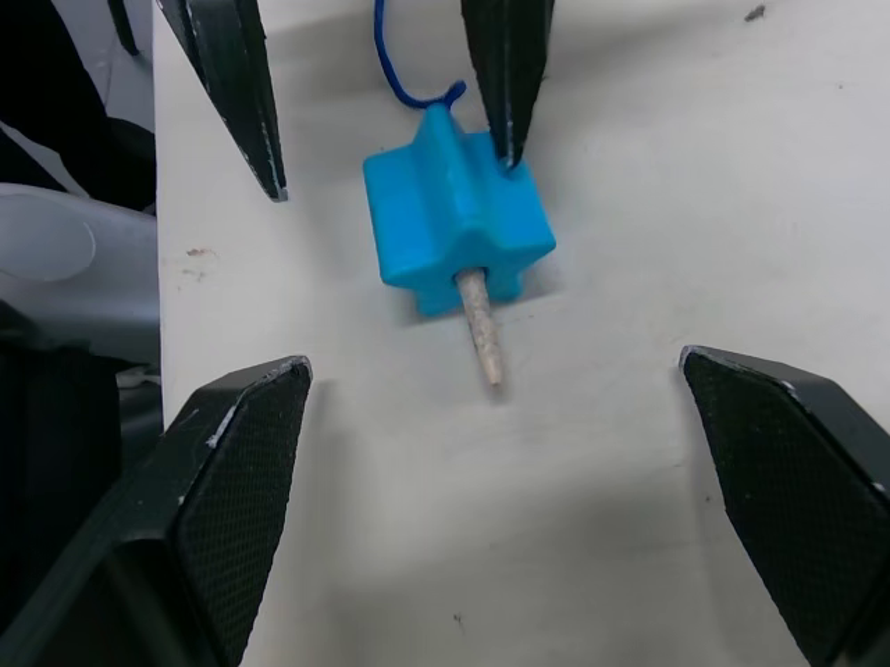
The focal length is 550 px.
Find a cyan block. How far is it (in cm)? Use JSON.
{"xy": [449, 211], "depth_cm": 9.9}
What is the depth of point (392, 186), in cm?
11.0
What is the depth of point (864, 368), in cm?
10.1
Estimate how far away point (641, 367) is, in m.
0.109
